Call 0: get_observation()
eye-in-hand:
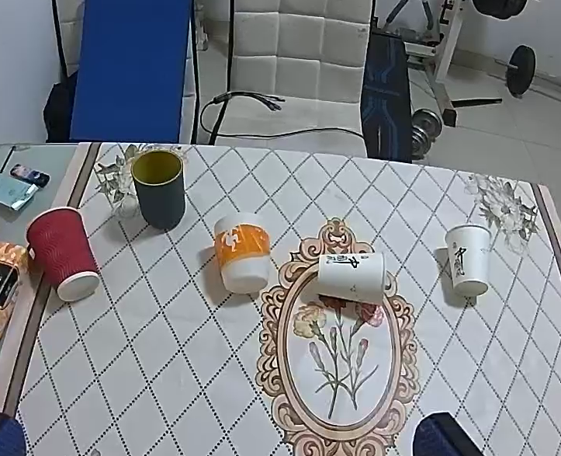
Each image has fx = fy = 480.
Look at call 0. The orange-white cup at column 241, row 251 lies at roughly 608 mm from the camera.
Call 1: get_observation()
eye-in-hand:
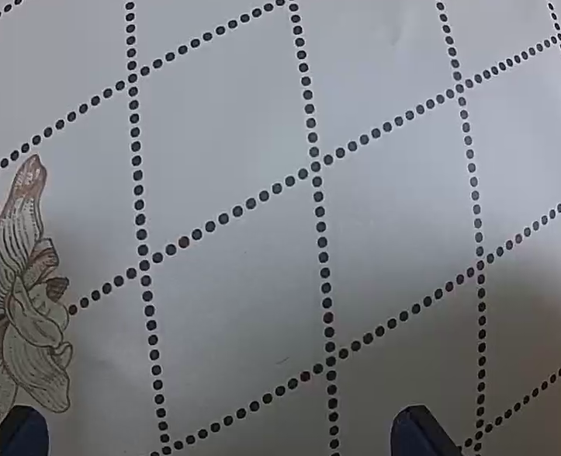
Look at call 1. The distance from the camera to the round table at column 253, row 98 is 152 mm.
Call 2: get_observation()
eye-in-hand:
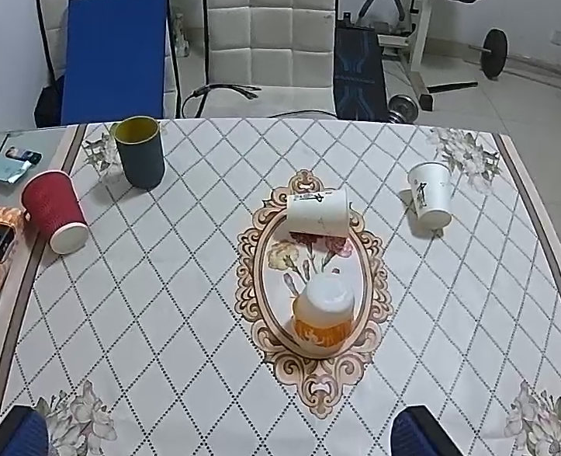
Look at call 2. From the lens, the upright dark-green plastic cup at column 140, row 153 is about 700 mm away.
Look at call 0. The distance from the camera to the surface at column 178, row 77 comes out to 1195 mm.
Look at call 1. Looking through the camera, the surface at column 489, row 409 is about 156 mm away.
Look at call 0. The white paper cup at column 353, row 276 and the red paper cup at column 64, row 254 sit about 379 mm from each other.
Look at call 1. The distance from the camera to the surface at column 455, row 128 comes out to 159 mm.
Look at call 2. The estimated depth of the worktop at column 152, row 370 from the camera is 553 mm.
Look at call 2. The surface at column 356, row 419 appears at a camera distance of 530 mm.
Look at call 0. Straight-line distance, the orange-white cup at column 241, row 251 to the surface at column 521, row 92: 2502 mm.
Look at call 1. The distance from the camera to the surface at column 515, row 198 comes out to 160 mm.
